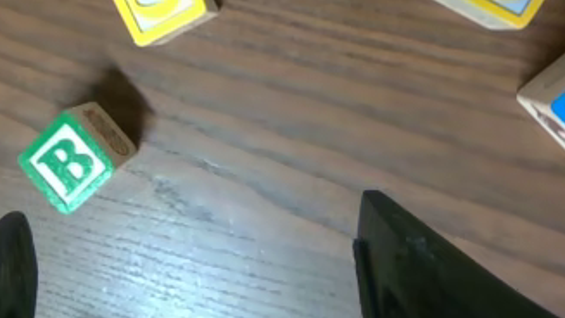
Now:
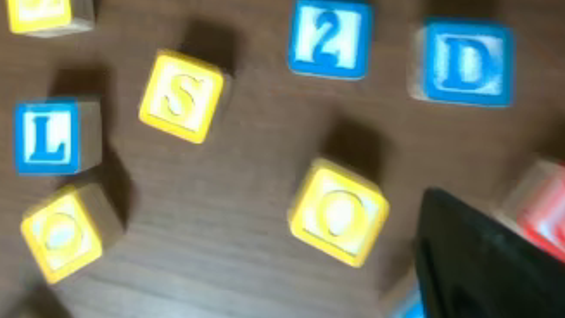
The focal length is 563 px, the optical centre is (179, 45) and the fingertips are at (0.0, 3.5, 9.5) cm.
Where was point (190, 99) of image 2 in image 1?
out of view
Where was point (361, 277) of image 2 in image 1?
[503, 63]
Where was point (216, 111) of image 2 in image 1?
out of view
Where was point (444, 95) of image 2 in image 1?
out of view
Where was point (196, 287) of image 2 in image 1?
[299, 74]
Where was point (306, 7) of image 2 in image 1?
out of view
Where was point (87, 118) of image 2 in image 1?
out of view
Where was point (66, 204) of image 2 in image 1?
out of view
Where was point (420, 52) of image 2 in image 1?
out of view
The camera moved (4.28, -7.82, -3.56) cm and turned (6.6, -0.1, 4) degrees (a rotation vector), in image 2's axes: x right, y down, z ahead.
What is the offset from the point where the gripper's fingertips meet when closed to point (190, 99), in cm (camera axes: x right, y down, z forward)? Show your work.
In image 1: out of view, so can't triangulate
Depth ≈ 23.5 cm
Right of the camera = (x - centre x) · depth / focal length = (190 - 179) · 23.5 / 563 = 0.5 cm
Down from the camera = (y - centre y) · depth / focal length = (99 - 45) · 23.5 / 563 = 2.3 cm
Offset = (right, down, depth) - fingertips = (0.5, 2.3, 23.5) - (0.0, 3.5, 9.5) = (0.5, -1.2, 14.0) cm
Between the fingers? no
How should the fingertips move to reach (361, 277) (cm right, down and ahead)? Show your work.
In image 1: (503, 63)
Lens distortion: small
With the camera's turn undone = (503, 63) rotated by (-6.6, 0.1, -4) degrees = (510, 105)
Parallax in y = 105 - 277 = -172 px
Pixels from centre = 105 - 45 = 60 px
Depth = (focal length · move down - pixels from centre · move ahead) / parallax = (563 · (-7.82) - 60 · (-3.56)) / (-172) = (-4402.66 - (-213.6)) / (-172) = -4189.06 / (-172) = 24.4 cm
Right of the camera = (x - centre x) · depth / focal length = (361 - 179) · 24.4 / 563 = 7.9 cm
Down from the camera = (y - centre y) · depth / focal length = (277 - 45) · 24.4 / 563 = 10.1 cm
Offset = (right, down, depth) - fingertips = (7.9, 10.1, 24.4) - (0.0, 3.5, 9.5) = (7.9, 6.6, 14.9) cm
Between the fingers? no
